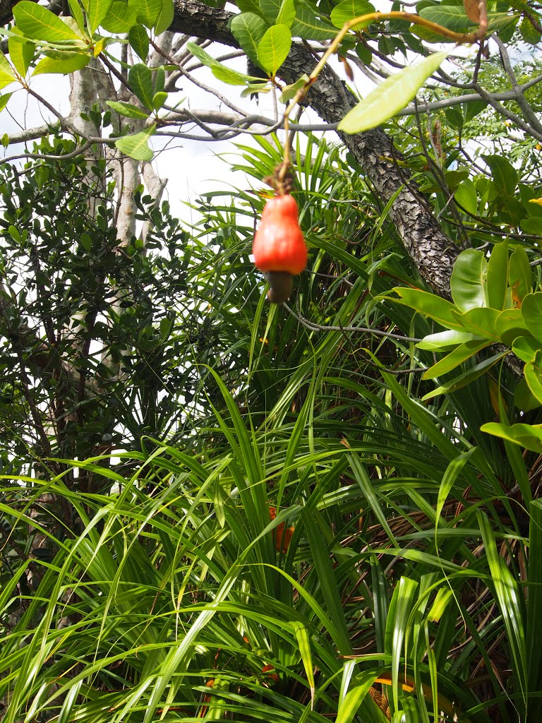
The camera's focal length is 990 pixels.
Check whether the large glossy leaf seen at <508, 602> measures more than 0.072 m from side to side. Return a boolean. False
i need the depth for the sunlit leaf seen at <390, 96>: 1.04 m.
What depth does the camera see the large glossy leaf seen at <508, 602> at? 2.18 m.
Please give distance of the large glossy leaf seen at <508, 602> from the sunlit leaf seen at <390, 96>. 1.46 m.
